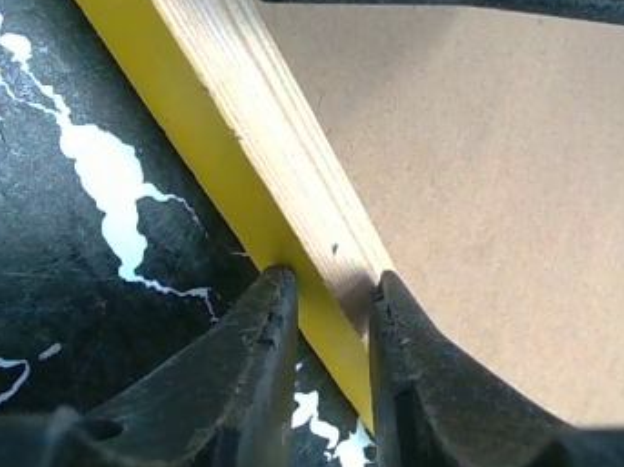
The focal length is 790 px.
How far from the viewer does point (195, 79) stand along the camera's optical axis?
0.114 metres

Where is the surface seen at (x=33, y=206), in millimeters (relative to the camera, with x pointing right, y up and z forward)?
(-42, 4, 120)

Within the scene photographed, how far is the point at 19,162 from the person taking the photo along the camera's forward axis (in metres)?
0.117

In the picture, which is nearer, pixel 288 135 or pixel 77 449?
pixel 77 449

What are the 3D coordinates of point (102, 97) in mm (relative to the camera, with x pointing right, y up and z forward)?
(-33, 22, 124)

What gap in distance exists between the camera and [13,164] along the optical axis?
0.116 metres

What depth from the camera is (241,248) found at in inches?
5.94

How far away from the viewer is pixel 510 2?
10.1 centimetres

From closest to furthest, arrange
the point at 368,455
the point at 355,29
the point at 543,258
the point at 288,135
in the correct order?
the point at 288,135 → the point at 355,29 → the point at 368,455 → the point at 543,258

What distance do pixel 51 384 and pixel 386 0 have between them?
80 millimetres

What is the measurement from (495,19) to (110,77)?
102 millimetres

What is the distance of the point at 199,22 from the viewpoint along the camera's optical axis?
4.39 inches

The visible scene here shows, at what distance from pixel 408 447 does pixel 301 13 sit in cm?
9.2

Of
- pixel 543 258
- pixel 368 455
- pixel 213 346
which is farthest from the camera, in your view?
pixel 543 258

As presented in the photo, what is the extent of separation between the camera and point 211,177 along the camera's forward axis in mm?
135

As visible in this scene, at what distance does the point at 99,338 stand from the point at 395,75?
0.263 feet

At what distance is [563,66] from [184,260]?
0.127m

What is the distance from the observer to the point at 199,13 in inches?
4.38

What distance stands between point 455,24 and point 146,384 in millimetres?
118

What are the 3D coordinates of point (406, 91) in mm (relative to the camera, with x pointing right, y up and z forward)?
(21, 31, 168)

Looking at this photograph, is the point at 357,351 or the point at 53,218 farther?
the point at 357,351

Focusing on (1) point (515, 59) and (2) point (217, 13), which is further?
(1) point (515, 59)

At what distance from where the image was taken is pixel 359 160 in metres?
0.162
